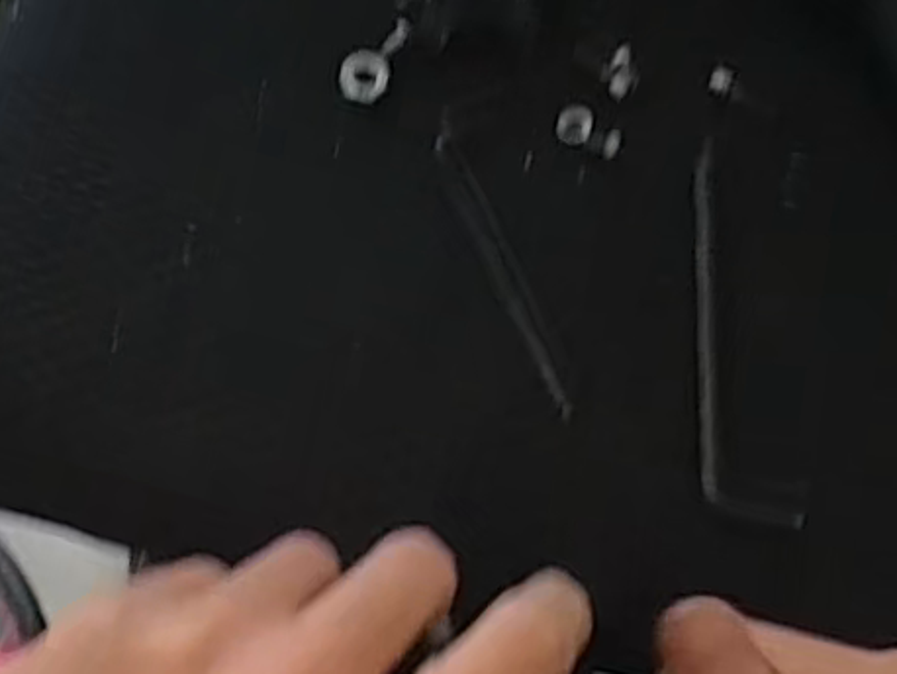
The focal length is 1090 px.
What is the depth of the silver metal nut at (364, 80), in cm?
38.5
